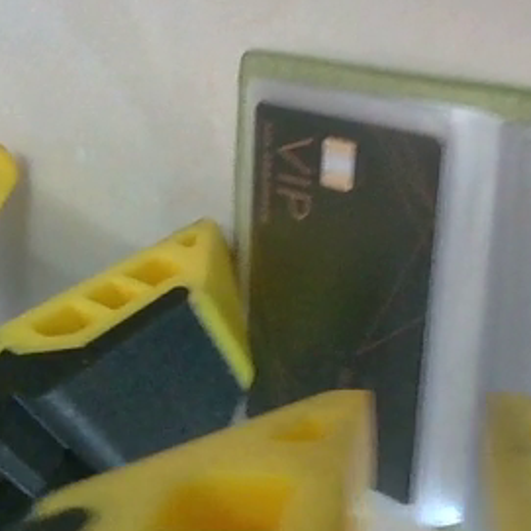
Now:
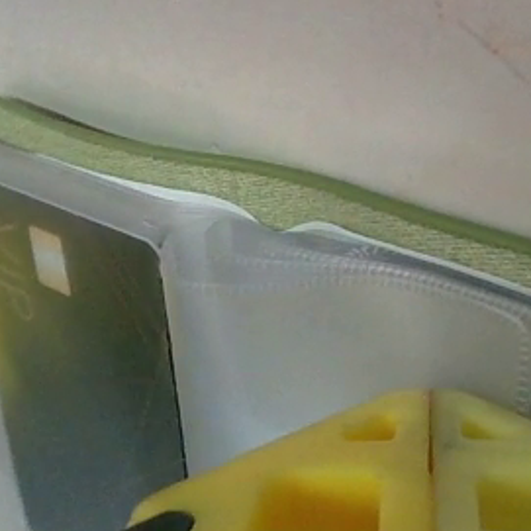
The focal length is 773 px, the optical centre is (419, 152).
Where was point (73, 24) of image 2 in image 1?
out of view
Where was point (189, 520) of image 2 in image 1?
on the gripper
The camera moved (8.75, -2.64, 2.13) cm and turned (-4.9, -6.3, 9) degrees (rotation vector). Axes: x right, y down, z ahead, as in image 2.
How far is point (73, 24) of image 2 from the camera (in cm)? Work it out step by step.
Same point in image 1: out of view, so can't triangulate
Depth by eye ~ 12.9 cm
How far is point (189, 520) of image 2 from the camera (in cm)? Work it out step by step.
Same point in image 1: it moves with the camera, so can't triangulate
Depth by eye ~ 6.3 cm
